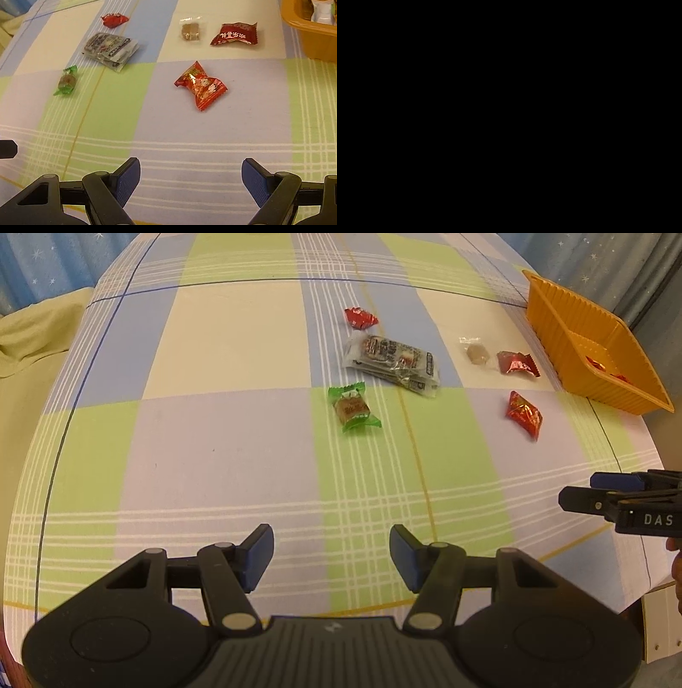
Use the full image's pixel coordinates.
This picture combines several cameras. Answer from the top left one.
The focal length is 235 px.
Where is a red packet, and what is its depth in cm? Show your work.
Position in the image: (235, 34)
Edges: (218, 33), (257, 33)
Size in pixels = 257 - 218 = 39 px
Real size ≈ 4.3 cm
Depth = focal length · real size / size in pixels = 235 · 4.3 / 39 = 25.9 cm
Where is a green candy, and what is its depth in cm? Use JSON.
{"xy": [67, 82], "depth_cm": 26.7}
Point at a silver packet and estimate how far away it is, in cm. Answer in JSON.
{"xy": [110, 47], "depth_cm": 26.9}
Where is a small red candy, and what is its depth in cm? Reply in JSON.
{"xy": [114, 18], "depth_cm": 31.6}
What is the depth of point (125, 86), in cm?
25.7
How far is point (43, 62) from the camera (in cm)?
32.8
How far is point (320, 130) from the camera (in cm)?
18.4
